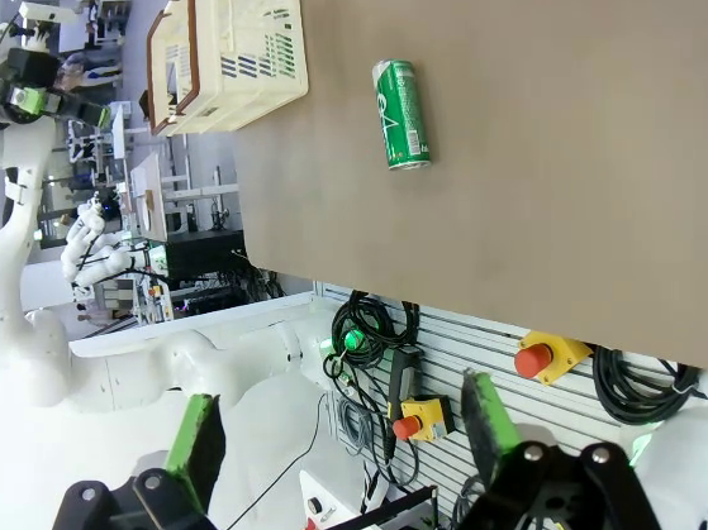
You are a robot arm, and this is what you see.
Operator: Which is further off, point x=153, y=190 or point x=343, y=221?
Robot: Point x=153, y=190.
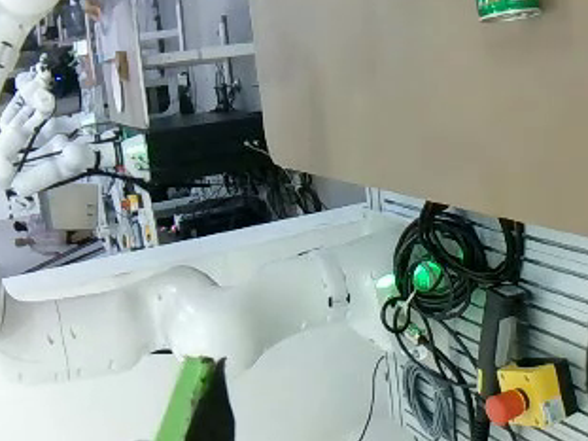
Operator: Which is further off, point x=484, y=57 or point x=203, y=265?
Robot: Point x=203, y=265.
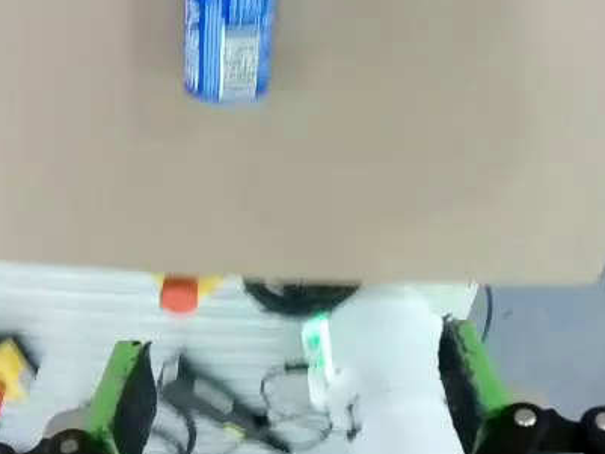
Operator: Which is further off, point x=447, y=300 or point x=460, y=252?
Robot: Point x=447, y=300.
